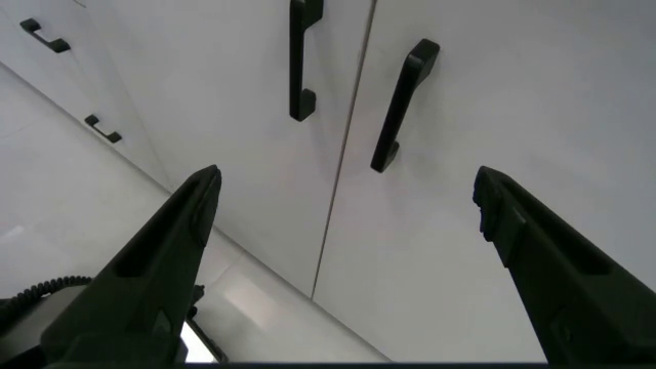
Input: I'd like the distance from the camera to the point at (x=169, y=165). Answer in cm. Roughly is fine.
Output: 72 cm
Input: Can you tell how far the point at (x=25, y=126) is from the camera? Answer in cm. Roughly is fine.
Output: 95 cm
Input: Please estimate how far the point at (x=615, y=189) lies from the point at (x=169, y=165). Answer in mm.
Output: 733 mm
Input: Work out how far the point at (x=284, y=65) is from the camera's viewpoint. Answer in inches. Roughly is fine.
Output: 11 in
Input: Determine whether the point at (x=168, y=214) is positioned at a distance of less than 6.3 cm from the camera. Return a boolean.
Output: False
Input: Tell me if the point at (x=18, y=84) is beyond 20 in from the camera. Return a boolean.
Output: True
